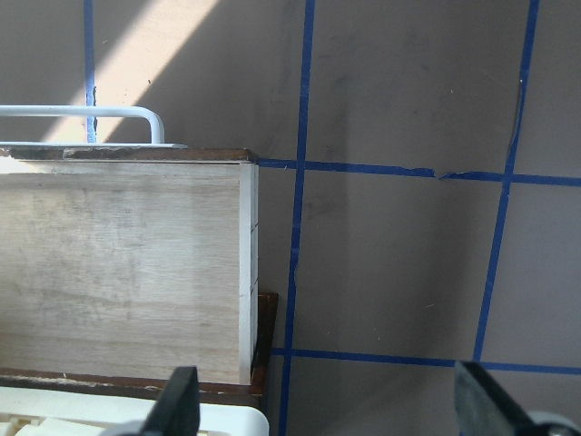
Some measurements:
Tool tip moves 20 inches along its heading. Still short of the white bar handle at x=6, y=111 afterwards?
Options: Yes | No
No
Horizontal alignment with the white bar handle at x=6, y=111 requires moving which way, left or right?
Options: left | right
left
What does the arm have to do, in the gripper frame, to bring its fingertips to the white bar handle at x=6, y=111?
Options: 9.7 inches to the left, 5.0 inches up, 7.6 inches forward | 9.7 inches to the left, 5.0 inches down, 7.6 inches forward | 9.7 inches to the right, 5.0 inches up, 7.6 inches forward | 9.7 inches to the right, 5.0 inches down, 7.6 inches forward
9.7 inches to the left, 5.0 inches up, 7.6 inches forward
